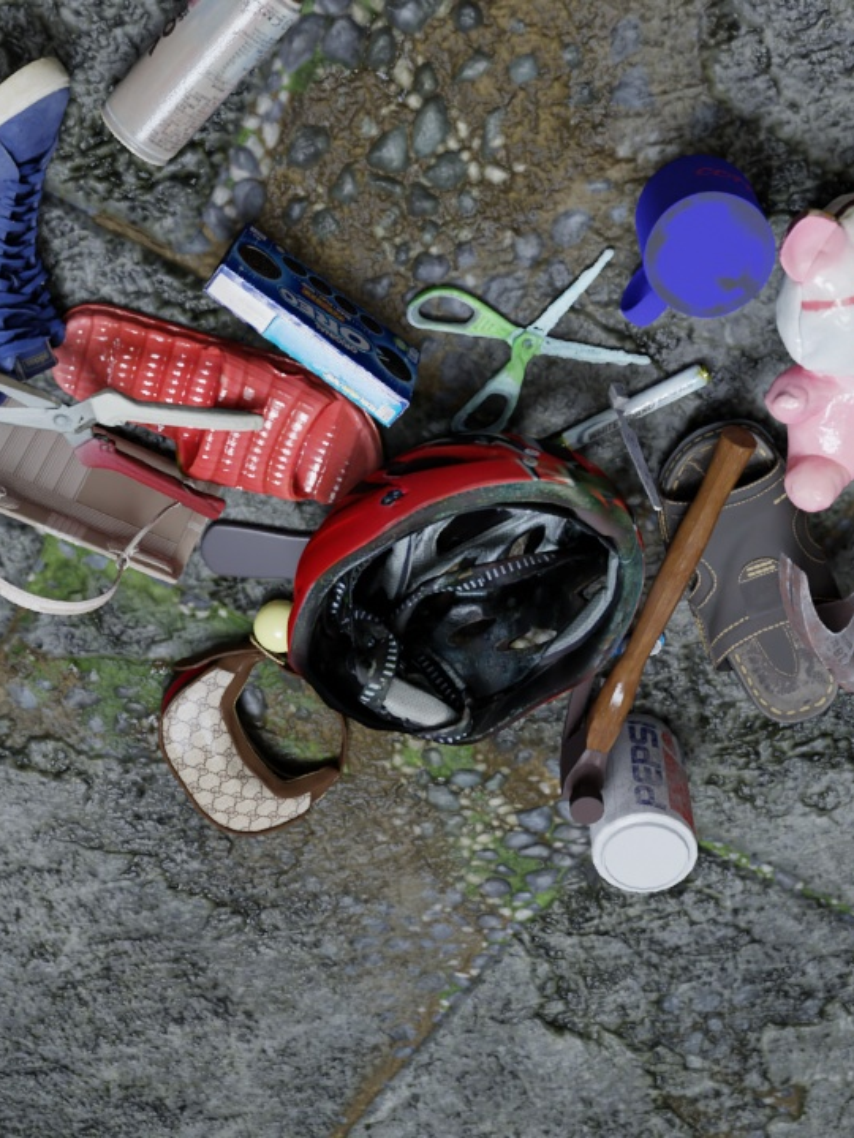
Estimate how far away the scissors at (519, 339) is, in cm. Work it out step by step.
Opposite edges: (406, 321), (614, 252)
Real size across the line of sight ≈ 15.2 cm
Size in pixels = sqrt((614 - 406)^2 + (321 - 252)^2) = 219 px
Focal length ≈ 1450 px
Distance = focal length * real size / size in pixels = 1450 * 15.2 / 219 = 100.6 cm
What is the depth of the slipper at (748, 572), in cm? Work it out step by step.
Opposite edges: (698, 428), (810, 718)
Real size across the line of sight ≈ 22.6 cm
Size in pixels = sqrt((810 - 698)^2 + (718 - 428)^2) = 311 px
Distance = focal length * real size / size in pixels = 1450 * 22.6 / 311 = 105.4 cm
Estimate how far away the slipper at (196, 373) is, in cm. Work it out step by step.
Opposite edges: (56, 358), (382, 462)
Real size across the line of sight ≈ 23.8 cm
Size in pixels = sqrt((382 - 56)^2 + (462 - 358)^2) = 342 px
Distance = focal length * real size / size in pixels = 1450 * 23.8 / 342 = 100.9 cm
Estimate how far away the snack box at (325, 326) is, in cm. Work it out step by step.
Opposite edges: (225, 256), (411, 398)
Real size across the line of sight ≈ 15.5 cm
Size in pixels = sqrt((411 - 225)^2 + (398 - 256)^2) = 234 px
Distance = focal length * real size / size in pixels = 1450 * 15.5 / 234 = 96.0 cm
